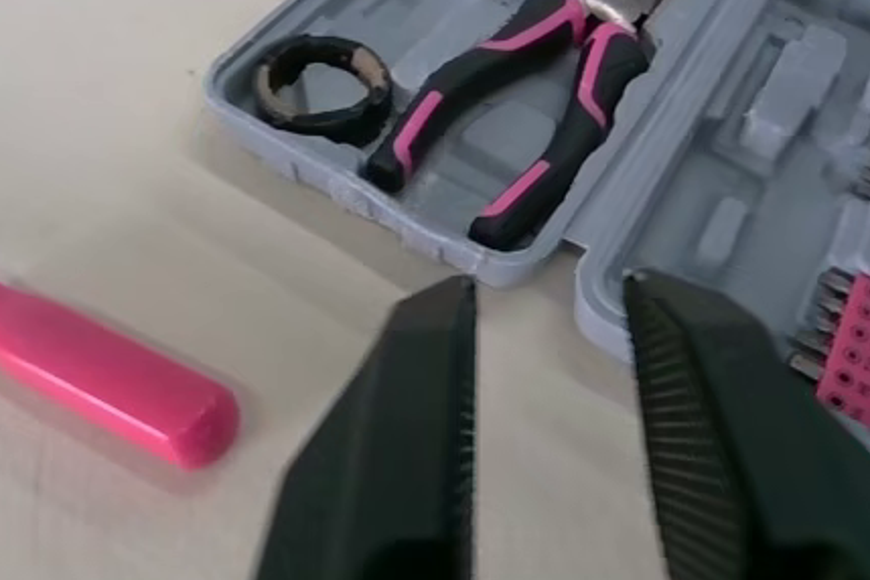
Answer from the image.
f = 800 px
To fit around the black tape roll, the fingers should spread 4.4 cm.
The grey plastic tool case sits 25.0 cm from the camera.
